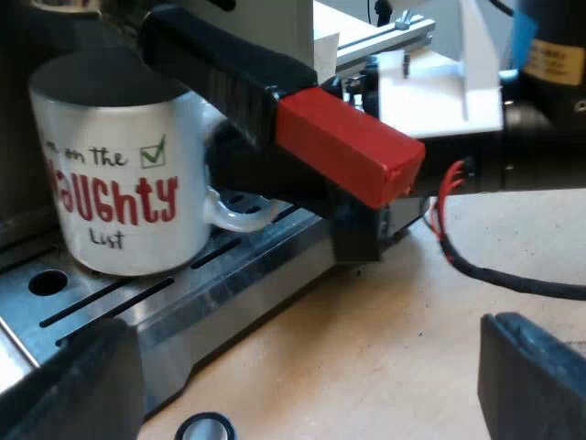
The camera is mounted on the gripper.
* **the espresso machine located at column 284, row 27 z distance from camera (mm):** 414
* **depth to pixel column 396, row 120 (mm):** 251
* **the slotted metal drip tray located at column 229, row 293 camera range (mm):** 306
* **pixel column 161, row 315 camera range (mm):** 286
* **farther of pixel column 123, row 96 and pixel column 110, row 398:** pixel column 123, row 96
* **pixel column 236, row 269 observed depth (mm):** 315
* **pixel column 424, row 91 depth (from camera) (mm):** 257
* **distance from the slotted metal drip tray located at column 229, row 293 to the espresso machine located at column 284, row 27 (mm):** 217
